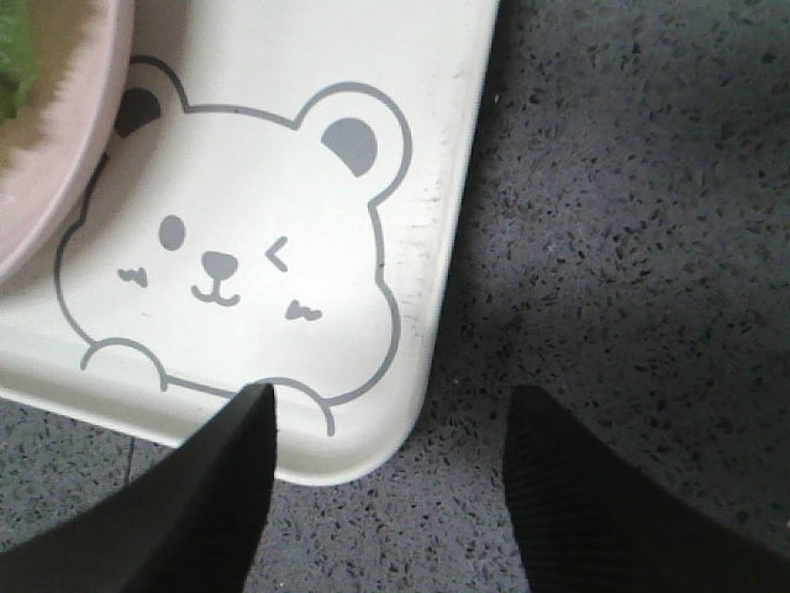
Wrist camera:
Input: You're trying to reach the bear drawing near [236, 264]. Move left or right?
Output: left
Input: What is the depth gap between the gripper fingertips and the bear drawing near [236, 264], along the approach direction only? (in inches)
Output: 3 in
